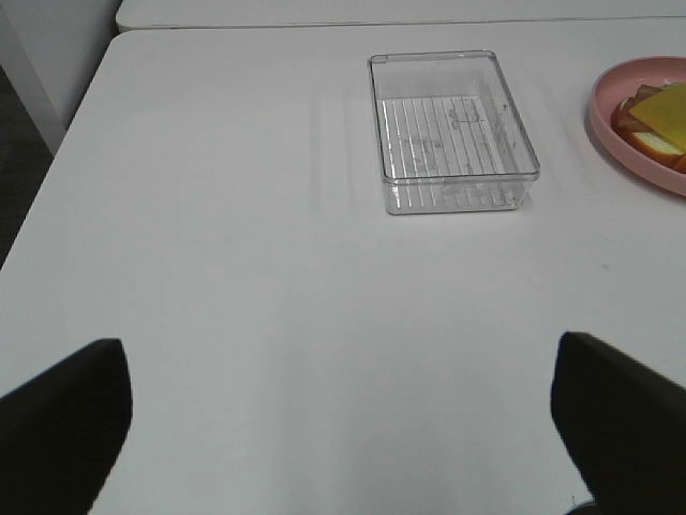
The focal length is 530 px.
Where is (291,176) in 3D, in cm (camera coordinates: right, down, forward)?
(-4.9, -5.6, 51.5)

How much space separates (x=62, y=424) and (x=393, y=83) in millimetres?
536

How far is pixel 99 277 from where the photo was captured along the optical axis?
439mm

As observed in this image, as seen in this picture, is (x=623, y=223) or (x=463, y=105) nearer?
(x=623, y=223)

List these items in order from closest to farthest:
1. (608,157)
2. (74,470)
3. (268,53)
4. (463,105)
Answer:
(74,470) < (608,157) < (463,105) < (268,53)

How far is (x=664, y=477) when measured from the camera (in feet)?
0.279

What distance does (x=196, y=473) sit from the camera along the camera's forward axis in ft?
1.113

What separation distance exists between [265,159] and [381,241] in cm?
15.5

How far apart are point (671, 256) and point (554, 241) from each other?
94 millimetres

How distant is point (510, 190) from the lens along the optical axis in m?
0.468

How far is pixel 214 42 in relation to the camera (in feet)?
2.200

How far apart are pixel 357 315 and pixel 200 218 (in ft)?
0.570

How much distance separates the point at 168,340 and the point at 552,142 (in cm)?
41.2

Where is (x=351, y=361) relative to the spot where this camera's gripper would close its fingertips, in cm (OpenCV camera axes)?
(0.7, 6.2, 26.7)

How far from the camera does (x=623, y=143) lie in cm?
50.0

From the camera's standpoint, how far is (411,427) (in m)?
0.356

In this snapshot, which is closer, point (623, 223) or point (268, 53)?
point (623, 223)

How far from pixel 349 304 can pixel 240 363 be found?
0.312ft

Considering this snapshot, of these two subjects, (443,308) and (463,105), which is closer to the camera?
(443,308)

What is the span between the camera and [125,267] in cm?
44.5

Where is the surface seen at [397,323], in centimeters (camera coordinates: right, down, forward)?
(4.3, 6.9, 40.8)

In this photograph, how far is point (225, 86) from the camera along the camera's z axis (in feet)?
2.001

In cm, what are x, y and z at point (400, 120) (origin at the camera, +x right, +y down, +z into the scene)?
(6.4, -12.1, 56.8)

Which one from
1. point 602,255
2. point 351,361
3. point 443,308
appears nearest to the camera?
point 351,361

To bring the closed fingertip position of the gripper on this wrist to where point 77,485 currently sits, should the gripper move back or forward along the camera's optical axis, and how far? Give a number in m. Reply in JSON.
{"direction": "back", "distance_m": 0.022}

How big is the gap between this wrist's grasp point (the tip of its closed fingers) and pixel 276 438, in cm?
25.8

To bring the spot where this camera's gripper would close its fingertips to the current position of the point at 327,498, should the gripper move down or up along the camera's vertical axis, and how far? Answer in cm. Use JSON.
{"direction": "down", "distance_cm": 13.1}
